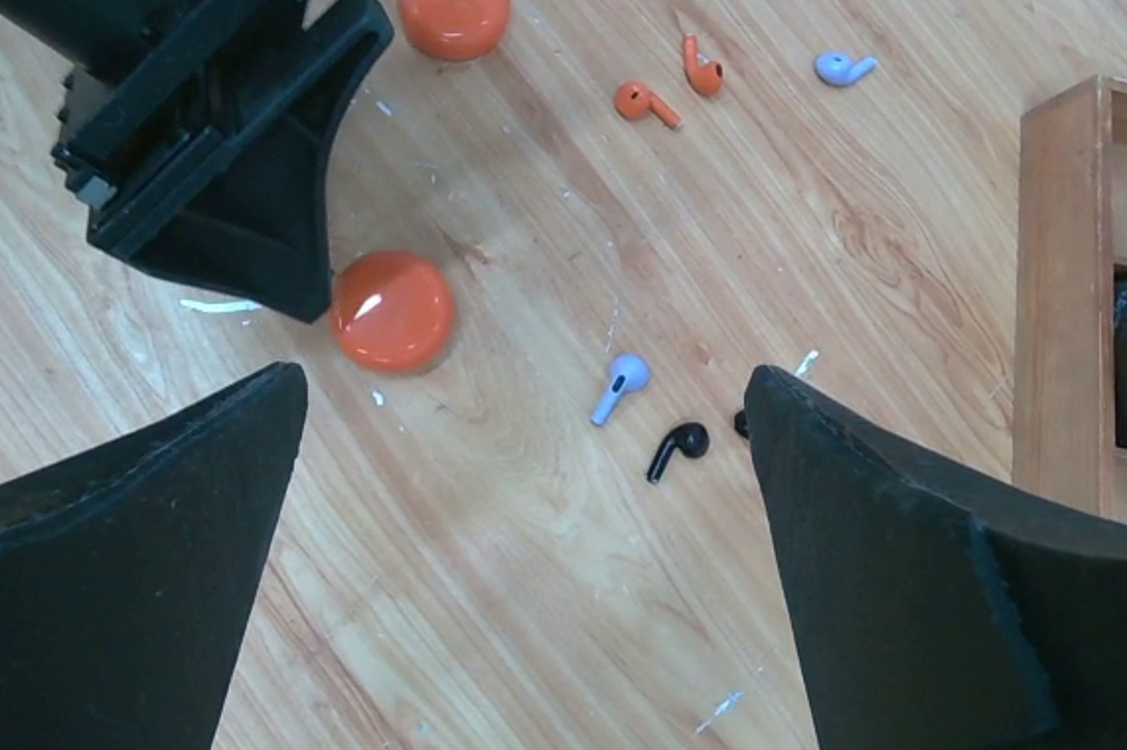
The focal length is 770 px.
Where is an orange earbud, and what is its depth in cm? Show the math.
Location: (634, 101)
Edges: (615, 96), (672, 108)
Size in the image = sqrt((672 - 615)^2 + (108 - 96)^2) = 58 px
Actual size ≈ 2.8 cm
Distance from the camera = focal length * actual size / size in the image = 770 * 2.8 / 58 = 37.2 cm
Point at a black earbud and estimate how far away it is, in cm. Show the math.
Location: (687, 439)
Edges: (652, 463), (704, 432)
Size in the image = sqrt((704 - 652)^2 + (463 - 432)^2) = 61 px
Actual size ≈ 2.6 cm
Distance from the camera = focal length * actual size / size in the image = 770 * 2.6 / 61 = 32.8 cm
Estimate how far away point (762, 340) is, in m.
0.349
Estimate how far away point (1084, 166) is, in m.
0.351
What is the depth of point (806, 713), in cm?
32.1
